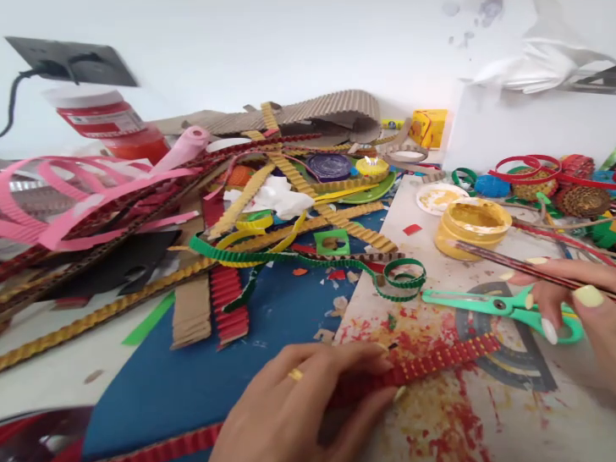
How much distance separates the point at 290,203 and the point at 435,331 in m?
0.193

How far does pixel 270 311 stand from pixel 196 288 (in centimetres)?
6.8

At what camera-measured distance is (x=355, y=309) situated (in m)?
0.227

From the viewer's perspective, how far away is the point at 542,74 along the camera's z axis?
182mm

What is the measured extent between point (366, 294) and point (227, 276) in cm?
12.3

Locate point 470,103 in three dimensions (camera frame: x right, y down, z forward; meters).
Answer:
(0.178, -0.197, 0.248)

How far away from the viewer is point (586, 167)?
22.4cm

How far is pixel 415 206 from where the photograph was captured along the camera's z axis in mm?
302

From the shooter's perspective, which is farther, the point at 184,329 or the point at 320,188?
the point at 320,188

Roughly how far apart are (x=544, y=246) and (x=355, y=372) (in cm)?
23.0

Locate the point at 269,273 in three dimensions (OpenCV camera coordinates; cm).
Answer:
(-3.0, 4.9, 28.2)

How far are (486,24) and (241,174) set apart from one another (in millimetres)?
475

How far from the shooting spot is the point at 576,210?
220 millimetres

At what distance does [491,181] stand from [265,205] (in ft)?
0.837

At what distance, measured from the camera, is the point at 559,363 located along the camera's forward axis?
161 mm

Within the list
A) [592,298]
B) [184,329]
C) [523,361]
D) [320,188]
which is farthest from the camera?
[320,188]

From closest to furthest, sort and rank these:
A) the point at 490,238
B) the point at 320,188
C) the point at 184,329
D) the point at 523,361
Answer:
the point at 523,361 → the point at 490,238 → the point at 184,329 → the point at 320,188

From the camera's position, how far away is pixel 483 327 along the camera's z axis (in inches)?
7.51

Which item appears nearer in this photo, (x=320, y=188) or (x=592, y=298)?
(x=592, y=298)

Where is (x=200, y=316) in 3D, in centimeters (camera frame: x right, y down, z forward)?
(-7.1, 8.1, 25.7)

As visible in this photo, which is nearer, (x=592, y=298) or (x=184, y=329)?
(x=592, y=298)

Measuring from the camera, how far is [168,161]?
0.353 m

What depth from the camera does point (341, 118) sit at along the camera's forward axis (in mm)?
507
